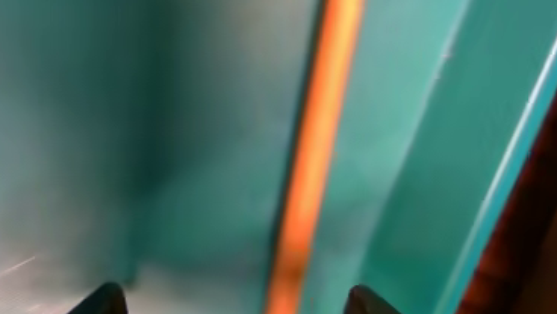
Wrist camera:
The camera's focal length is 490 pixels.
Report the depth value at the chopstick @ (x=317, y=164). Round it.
Close to 11 centimetres.
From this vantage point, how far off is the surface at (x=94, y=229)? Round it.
The surface at (x=94, y=229) sits about 10 centimetres away.
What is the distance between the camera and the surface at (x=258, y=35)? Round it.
The surface at (x=258, y=35) sits about 10 centimetres away.
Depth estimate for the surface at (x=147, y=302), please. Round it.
Maybe 11 centimetres.
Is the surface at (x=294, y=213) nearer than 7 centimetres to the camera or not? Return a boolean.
False
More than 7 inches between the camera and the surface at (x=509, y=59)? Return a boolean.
False
